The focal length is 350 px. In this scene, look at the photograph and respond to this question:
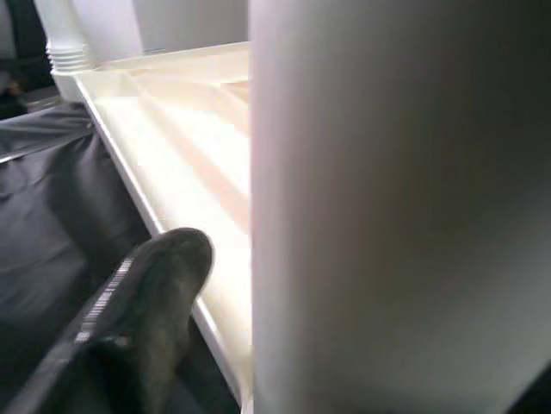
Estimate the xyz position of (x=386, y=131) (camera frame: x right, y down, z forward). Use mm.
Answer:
(19, -12, 58)

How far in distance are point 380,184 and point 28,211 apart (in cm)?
34.6

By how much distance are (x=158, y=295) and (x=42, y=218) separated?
29.8cm

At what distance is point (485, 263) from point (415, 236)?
0.61 inches

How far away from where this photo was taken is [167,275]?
71 millimetres

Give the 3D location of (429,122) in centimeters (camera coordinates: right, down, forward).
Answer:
(2.4, -1.3, 5.4)

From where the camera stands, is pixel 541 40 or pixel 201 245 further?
pixel 201 245

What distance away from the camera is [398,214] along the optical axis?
6.7 centimetres

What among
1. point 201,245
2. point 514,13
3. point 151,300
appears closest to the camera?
point 514,13

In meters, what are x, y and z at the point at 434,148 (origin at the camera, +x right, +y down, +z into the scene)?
(0.026, -0.009, 0.057)

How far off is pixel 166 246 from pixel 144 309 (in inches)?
0.75

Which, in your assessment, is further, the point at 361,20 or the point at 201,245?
the point at 201,245

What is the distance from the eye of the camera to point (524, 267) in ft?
0.22

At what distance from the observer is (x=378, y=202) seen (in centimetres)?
6.8

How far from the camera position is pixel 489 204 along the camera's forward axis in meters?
0.06

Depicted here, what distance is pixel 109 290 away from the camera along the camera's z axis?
0.214 feet

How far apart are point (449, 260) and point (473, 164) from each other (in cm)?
2.3

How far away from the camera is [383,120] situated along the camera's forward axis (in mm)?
57

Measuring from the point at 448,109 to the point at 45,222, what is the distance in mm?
335

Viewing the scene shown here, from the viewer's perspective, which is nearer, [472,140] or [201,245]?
[472,140]

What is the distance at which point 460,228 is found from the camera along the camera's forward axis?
0.213 ft

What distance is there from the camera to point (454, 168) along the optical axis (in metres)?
0.06

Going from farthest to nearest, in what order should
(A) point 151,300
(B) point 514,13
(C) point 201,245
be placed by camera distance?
1. (C) point 201,245
2. (A) point 151,300
3. (B) point 514,13
